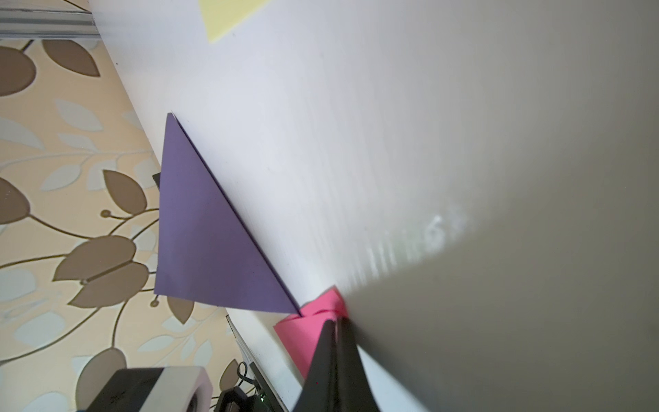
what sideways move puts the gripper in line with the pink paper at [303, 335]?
1.8 cm to the left
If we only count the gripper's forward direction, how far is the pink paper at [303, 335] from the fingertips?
2.4 cm
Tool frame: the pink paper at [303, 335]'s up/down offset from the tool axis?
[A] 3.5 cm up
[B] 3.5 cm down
B
